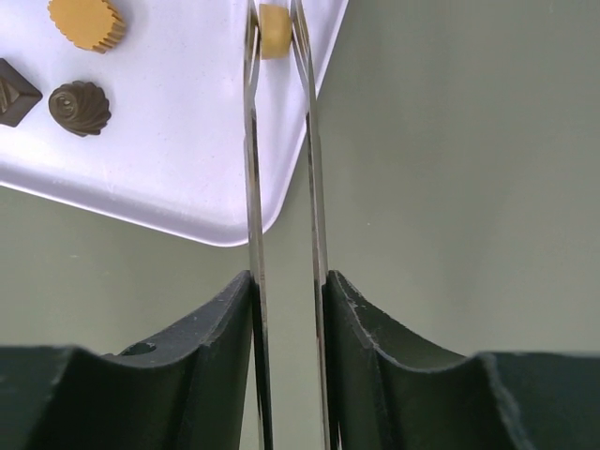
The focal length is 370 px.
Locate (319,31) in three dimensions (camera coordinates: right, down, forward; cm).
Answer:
(1.1, -10.7, 19.8)

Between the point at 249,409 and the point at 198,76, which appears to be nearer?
the point at 198,76

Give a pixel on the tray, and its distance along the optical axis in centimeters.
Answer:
(188, 141), 21.2 centimeters

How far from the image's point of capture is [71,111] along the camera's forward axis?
0.193m

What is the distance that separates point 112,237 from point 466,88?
233mm

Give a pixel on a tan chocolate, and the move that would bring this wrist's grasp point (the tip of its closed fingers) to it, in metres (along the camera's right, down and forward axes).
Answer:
[274, 31], offset (-0.008, -0.112, 0.021)

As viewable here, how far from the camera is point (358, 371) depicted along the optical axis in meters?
0.074

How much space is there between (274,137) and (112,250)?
4.90 inches

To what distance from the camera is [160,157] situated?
21.4 centimetres

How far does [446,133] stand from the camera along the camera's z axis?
220mm

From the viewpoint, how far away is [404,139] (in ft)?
0.722

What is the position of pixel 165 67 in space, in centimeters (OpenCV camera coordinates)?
(-7.4, -8.8, 20.0)

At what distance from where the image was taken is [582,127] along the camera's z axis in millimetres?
224

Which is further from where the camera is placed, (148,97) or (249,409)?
(249,409)

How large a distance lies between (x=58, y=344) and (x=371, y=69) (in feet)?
0.885

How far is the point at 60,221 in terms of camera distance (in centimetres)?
22.4

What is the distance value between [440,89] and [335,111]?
63mm

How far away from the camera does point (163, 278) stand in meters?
0.238
